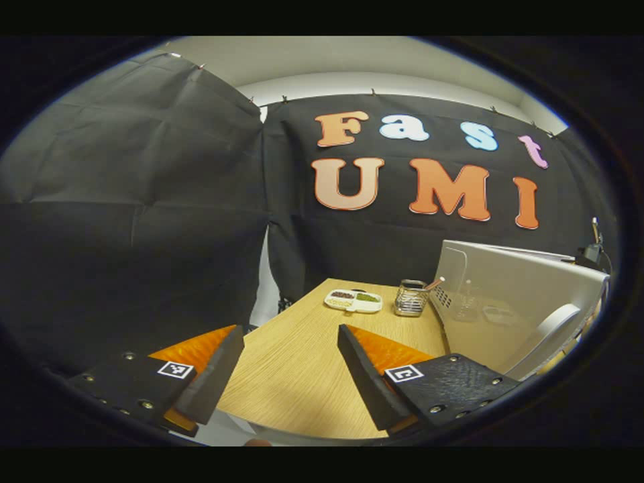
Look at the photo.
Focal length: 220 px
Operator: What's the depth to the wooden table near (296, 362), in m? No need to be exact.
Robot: About 0.31m.
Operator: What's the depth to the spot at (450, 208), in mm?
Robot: The depth is 810mm.
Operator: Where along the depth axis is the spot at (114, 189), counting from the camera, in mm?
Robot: Somewhere near 353mm.
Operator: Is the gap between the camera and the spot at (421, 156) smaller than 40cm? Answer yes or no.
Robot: No.
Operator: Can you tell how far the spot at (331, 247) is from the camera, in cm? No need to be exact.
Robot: Somewhere near 100cm.
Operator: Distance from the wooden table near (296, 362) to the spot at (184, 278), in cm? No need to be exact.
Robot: Straight line: 53cm.
